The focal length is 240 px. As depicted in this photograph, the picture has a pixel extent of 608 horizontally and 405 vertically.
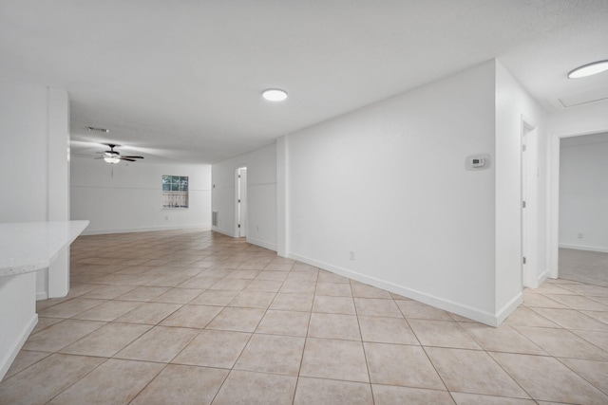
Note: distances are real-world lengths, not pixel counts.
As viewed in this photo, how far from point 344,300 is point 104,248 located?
6.10 m

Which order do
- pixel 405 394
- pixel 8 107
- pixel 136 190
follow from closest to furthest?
pixel 405 394 < pixel 8 107 < pixel 136 190

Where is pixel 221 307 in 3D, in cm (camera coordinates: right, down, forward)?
(-88, 113, 261)

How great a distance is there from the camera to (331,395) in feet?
4.74

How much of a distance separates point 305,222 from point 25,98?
3.88 metres

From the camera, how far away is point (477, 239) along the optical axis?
2.27m

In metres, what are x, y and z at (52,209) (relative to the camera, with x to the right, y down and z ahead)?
(-2.89, 0.08, 2.81)

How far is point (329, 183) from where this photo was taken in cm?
391

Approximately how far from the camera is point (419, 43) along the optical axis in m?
1.95

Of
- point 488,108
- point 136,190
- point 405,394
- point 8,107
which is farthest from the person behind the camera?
point 136,190

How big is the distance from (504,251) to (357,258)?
1.65 meters

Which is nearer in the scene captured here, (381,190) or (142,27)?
(142,27)

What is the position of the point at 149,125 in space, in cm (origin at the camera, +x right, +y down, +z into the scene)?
(-268, -134, 423)

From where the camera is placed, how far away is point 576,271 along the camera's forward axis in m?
3.79

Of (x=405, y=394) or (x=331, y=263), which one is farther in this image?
(x=331, y=263)

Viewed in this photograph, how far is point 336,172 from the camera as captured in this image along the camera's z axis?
3.77 metres

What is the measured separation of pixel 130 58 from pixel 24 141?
68.4 inches

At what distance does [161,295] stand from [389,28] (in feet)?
11.7

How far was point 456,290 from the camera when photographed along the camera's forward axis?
2428 millimetres

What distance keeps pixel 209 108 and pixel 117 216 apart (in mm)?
7213

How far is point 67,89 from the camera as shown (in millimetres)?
2836

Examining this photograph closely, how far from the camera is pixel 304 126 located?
4.27 m

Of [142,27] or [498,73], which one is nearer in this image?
[142,27]
